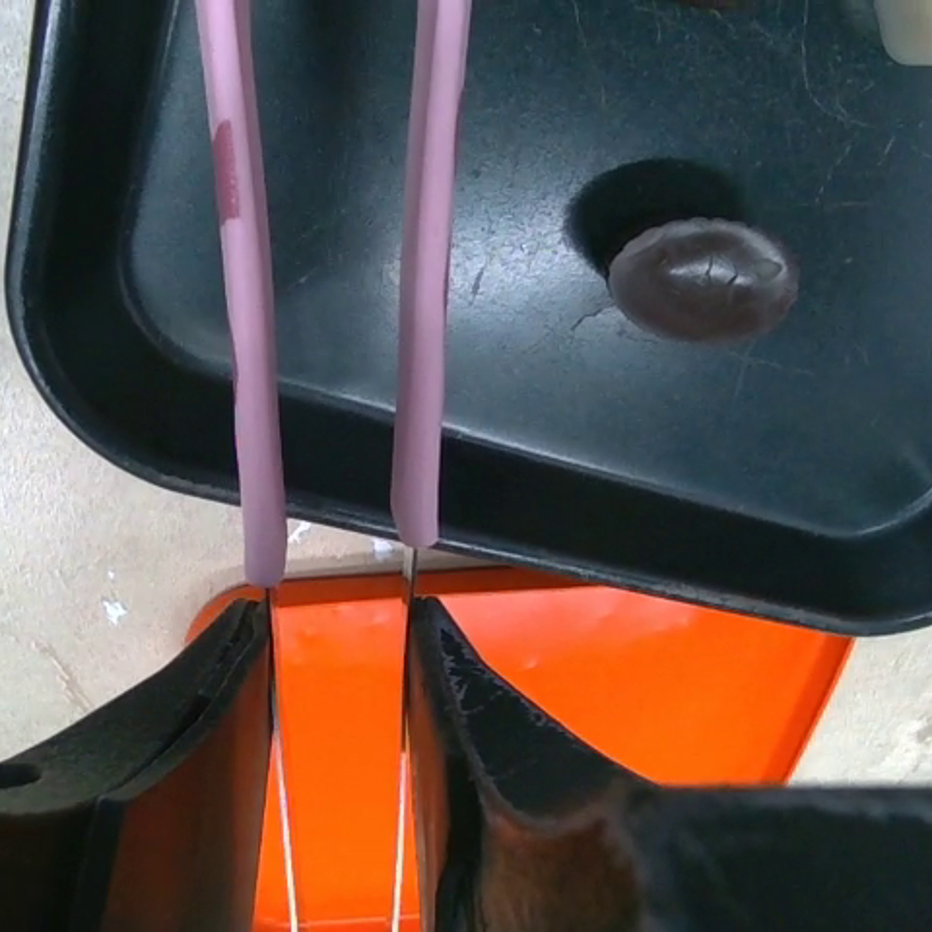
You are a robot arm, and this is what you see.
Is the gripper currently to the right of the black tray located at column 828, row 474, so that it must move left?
No
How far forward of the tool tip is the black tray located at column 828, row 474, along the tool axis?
Roughly 6.1 cm ahead of the tips.
